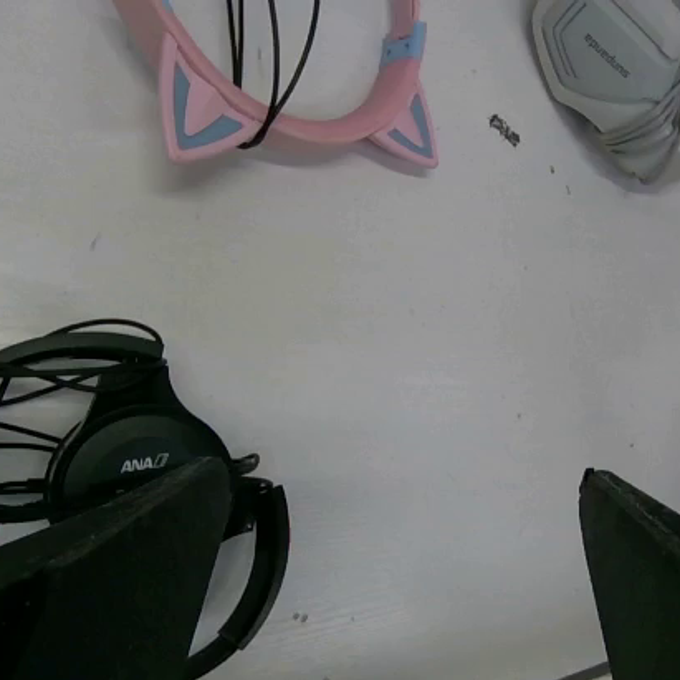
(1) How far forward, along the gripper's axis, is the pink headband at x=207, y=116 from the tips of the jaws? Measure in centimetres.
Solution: 19.0cm.
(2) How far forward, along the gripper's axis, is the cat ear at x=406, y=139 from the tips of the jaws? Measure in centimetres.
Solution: 26.9cm.
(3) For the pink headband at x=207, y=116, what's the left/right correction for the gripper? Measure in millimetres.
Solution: Left 90mm.
